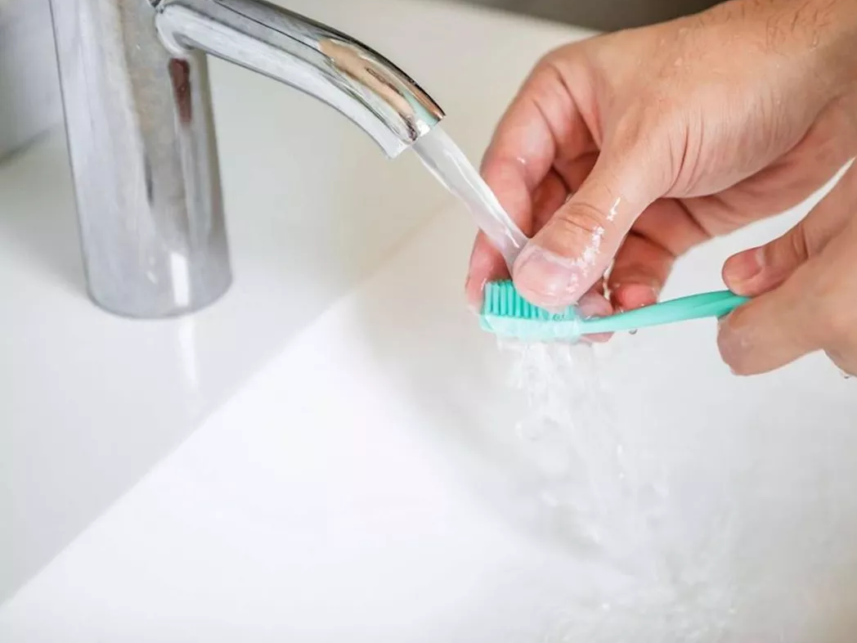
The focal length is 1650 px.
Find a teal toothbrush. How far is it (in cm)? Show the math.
Pixel: (574, 325)
Endpoints: (479, 317), (746, 300)
Size in pixels = sqrt((746 - 479)^2 + (317 - 300)^2) = 268 px
True size ≈ 8.2 cm
Distance = focal length * true size / size in pixels = 1650 * 8.2 / 268 = 50.5 cm
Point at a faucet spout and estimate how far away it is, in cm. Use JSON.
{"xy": [298, 56], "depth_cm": 44.0}
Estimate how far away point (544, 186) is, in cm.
58.9
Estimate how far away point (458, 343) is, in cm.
57.7
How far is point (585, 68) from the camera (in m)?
0.558
